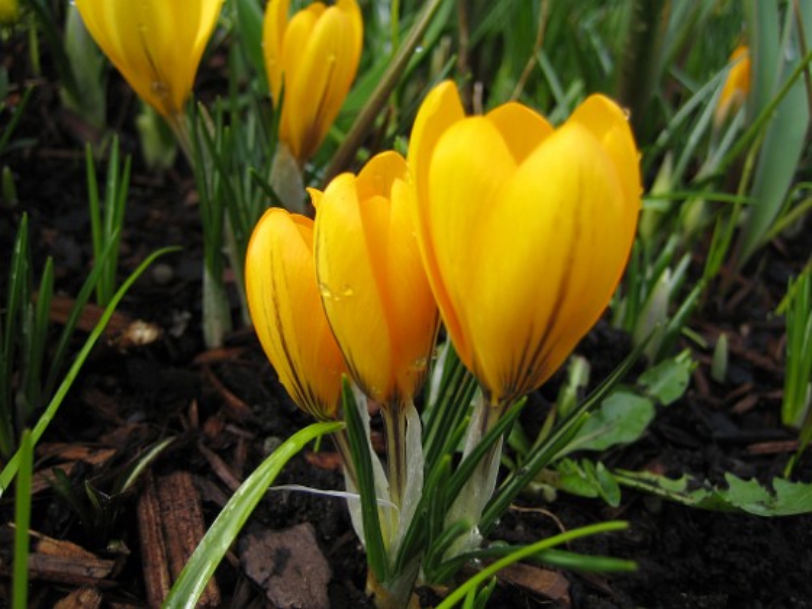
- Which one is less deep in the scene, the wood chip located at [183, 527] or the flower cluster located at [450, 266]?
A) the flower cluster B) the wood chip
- A
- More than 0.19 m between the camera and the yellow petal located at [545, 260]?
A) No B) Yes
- A
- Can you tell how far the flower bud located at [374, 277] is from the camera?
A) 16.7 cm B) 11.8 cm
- A
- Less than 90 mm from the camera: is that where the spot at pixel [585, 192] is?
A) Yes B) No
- B
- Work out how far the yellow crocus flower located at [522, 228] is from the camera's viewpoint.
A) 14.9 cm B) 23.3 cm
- A
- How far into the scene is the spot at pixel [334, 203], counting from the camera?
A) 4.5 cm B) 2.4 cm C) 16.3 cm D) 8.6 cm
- C
